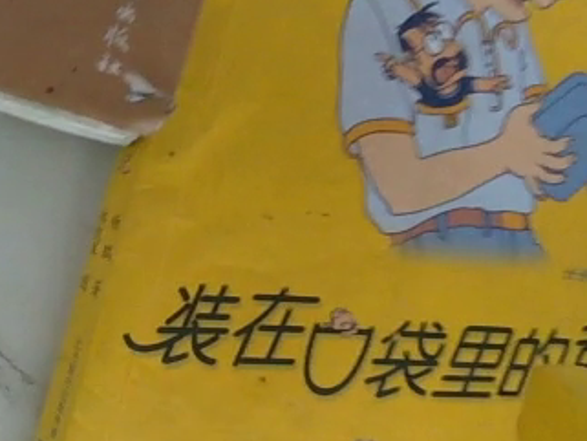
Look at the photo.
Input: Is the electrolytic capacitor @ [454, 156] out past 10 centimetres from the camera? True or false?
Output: I can't find the electrolytic capacitor in this picture.
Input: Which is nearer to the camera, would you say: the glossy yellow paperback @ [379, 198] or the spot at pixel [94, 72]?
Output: The spot at pixel [94, 72] is in front.
